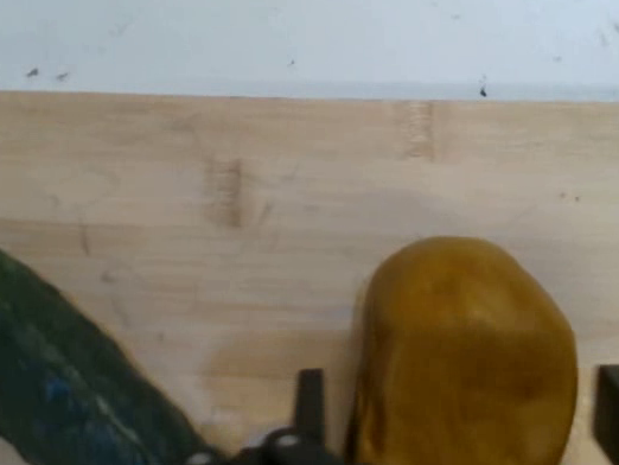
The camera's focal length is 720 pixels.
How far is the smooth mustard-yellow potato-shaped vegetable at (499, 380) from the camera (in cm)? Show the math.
Physical size ≈ 5.6 cm
Edges: (360, 362), (577, 390)
Size in pixels = √((577 − 360)² + (390 − 362)²) = 219 px
Depth = focal length × physical size ÷ size in pixels = 720 × 5.6 ÷ 219 = 18.4 cm
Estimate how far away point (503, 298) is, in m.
0.191
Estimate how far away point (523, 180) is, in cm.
24.4
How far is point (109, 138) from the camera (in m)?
0.256
